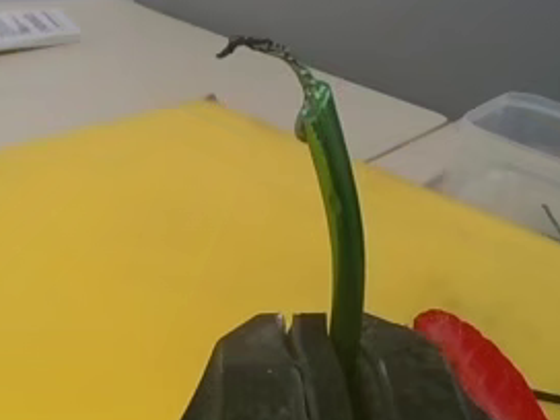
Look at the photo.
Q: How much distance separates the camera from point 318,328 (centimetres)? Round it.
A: 8 centimetres
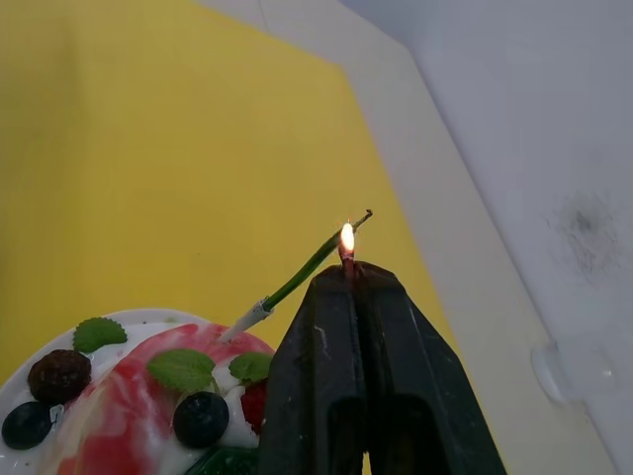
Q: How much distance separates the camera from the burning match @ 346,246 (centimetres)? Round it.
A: 11 centimetres
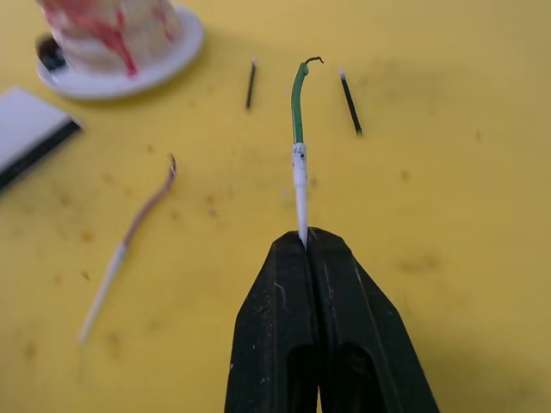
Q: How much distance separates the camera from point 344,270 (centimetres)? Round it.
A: 7 centimetres
